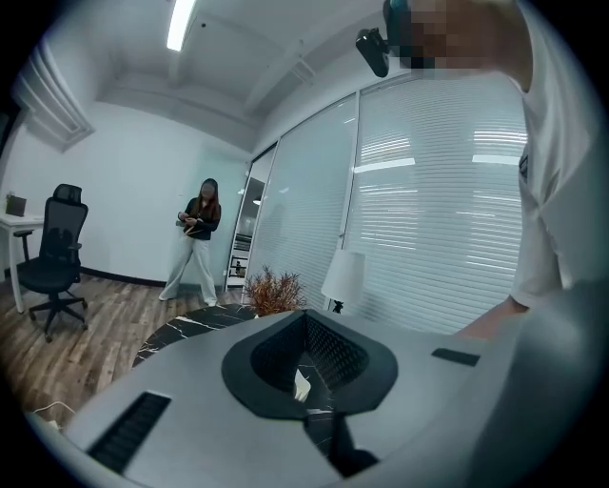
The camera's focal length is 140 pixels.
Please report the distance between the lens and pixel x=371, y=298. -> 61 cm
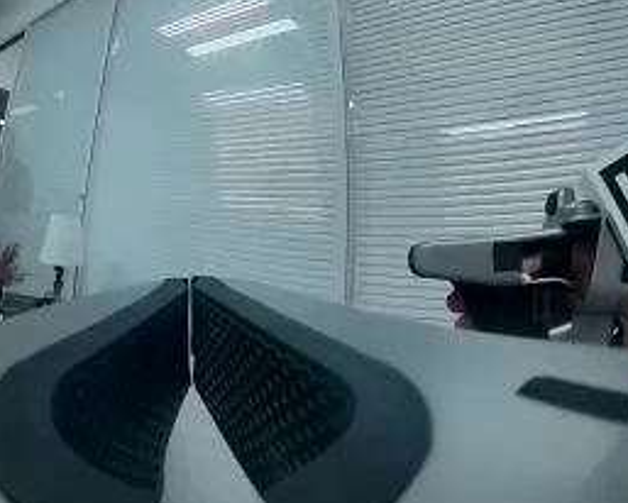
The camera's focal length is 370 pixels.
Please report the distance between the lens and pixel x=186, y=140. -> 118 cm
